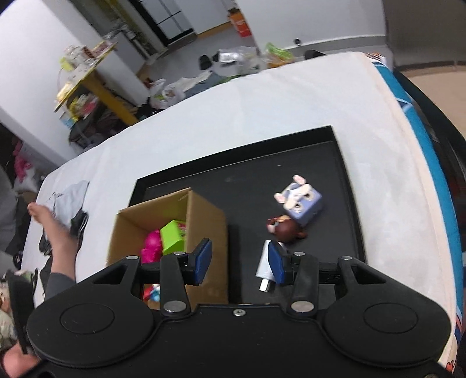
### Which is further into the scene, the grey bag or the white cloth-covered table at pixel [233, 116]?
grey bag

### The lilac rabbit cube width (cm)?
5.4

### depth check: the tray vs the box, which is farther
tray

